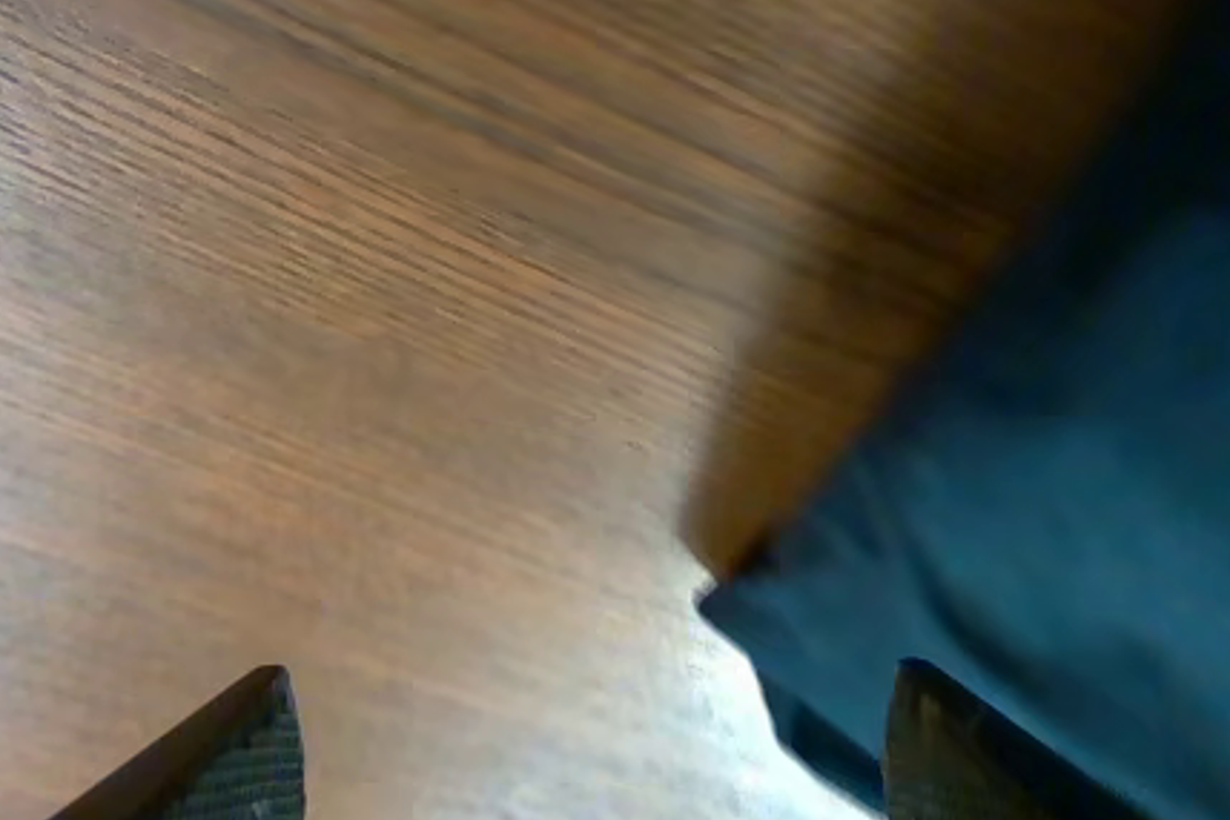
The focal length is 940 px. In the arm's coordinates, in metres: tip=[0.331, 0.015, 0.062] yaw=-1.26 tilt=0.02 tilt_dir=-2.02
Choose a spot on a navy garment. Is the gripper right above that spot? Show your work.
Navy garment: pixel (1159, 514)
Spot straight below the gripper: (586, 381)
Offset right in the image ≈ 0.085 m
Offset up in the image ≈ -0.005 m
Image right, in the arm's axes = (cos(yaw), sin(yaw)) = (cos(-1.26), sin(-1.26)) = (0.306, -0.952)
Image up, in the arm's axes = (-sin(yaw), cos(yaw)) = (0.952, 0.306)
Move = offset right × image right + offset up × image up = 0.085 × (0.306, -0.952) + (-0.005) × (0.952, 0.306) = (0.021, -0.082) m
Goal = tip + move = (0.331, 0.015) + (0.021, -0.082) = (0.352, -0.067) m
Length of the move = √(0.021² + (-0.082)²) = 0.085 m
Lined up (within 0.02 m)? 0.085 ≥ 0.02, so no
